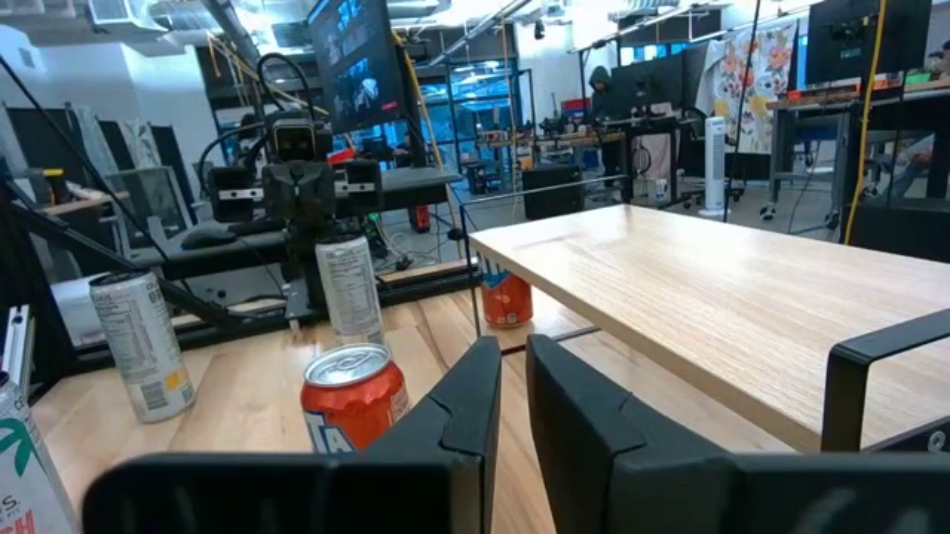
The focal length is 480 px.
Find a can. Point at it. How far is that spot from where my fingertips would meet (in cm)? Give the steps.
Where the fingertips would meet: at (518, 353), depth ≈ 10.9 cm
Can: at (126, 291), depth ≈ 46.4 cm
Forward = object depth - fingertip depth = 46.4 - 10.9 = 35.5 cm
Right of the fingertips ≈ -34.5 cm
Down from the fingertips ≈ 0.1 cm
Distance = √(forward² + right² + down²) = √(35.5² + (-34.5)² + 0.1²) = 49.5 cm
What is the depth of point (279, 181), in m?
0.51
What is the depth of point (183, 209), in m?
3.60
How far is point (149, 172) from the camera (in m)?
3.43
